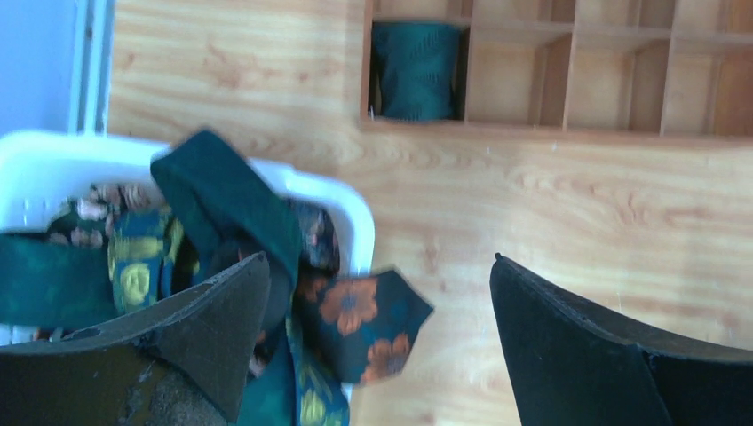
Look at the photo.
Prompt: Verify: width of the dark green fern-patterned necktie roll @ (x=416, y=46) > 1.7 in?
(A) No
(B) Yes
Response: (B)

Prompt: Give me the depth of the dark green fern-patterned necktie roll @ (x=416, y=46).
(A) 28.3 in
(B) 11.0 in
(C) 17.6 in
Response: (B)

